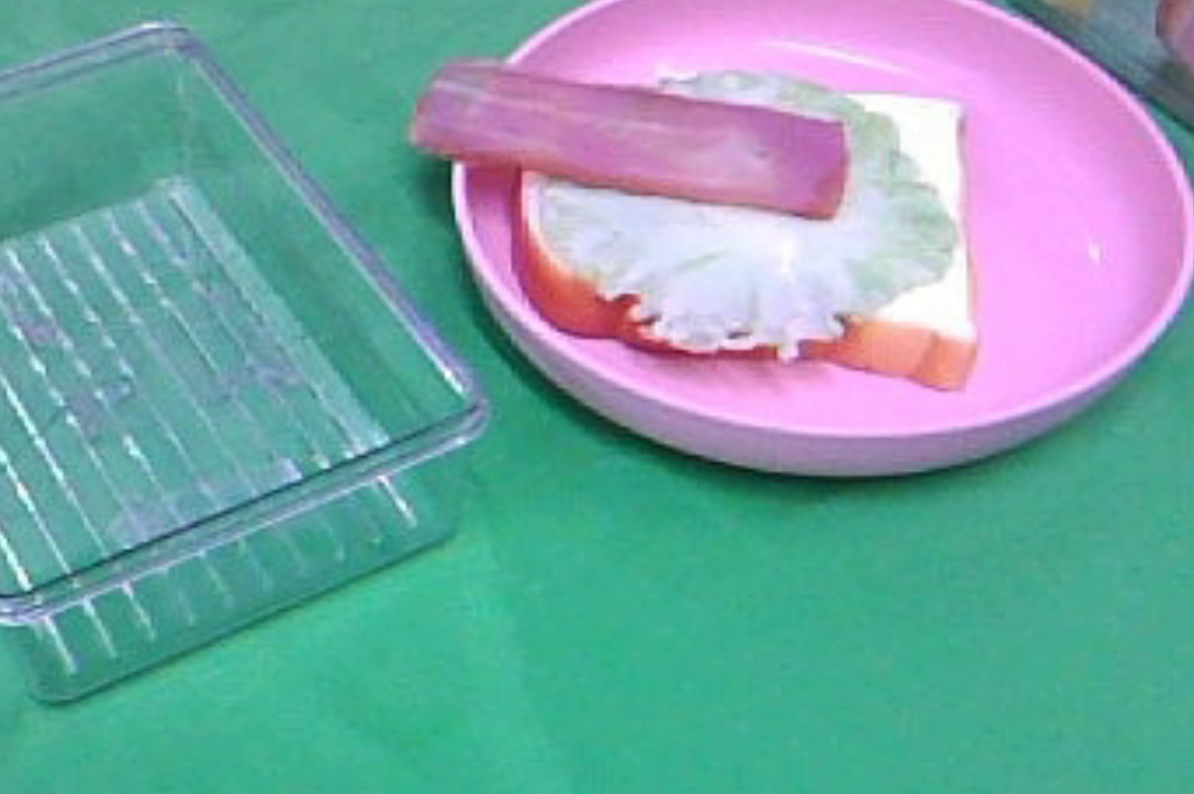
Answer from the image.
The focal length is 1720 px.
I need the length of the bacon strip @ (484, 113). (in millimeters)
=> 124 millimeters.
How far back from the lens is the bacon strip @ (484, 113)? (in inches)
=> 20.2 inches.
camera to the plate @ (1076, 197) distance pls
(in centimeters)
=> 52.4 centimeters.
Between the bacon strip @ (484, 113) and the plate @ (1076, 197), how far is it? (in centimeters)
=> 18.1 centimeters.
